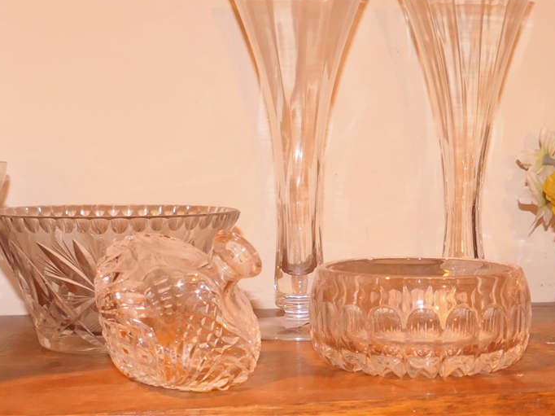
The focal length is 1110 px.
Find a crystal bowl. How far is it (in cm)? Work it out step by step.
Location: (77, 256)
Endpoints: (18, 281), (238, 211)
Size in pixels = √((238 - 18)² + (281 - 211)²) = 231 px
True size ≈ 14.2 cm
Distance = focal length · true size / size in pixels = 1110 · 14.2 / 231 = 68.2 cm
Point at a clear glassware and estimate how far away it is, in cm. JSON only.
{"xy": [295, 107], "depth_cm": 78.6}
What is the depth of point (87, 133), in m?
0.834
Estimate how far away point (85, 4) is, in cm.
83.2
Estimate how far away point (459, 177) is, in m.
0.806
